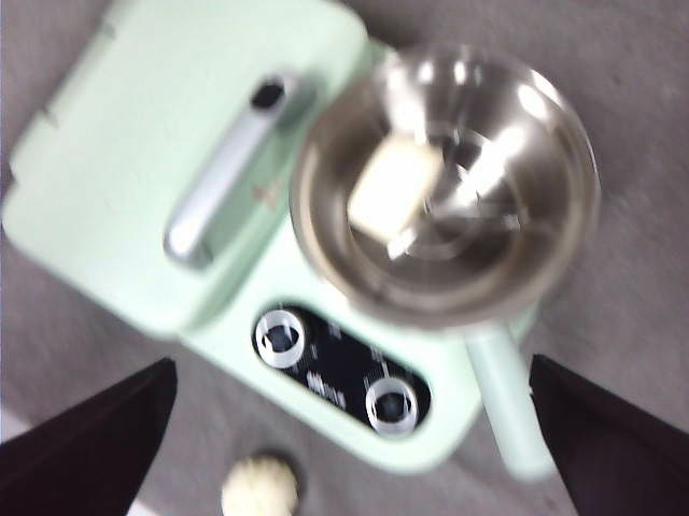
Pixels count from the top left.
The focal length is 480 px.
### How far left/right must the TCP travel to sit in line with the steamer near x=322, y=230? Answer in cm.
Left 1.7 centimeters.

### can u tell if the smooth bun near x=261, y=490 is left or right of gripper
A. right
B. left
B.

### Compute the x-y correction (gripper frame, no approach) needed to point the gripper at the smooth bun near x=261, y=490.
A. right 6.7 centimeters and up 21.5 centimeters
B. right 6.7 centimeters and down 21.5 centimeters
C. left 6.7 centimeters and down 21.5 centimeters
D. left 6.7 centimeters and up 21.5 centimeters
C.

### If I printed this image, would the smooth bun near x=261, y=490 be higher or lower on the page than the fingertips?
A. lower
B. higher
A.

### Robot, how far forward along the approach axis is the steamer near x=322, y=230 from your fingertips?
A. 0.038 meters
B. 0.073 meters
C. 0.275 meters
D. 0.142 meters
D.

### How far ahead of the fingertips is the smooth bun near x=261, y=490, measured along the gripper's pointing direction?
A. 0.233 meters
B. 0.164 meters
B.

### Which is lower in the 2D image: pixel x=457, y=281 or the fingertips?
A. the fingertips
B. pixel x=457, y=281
A.

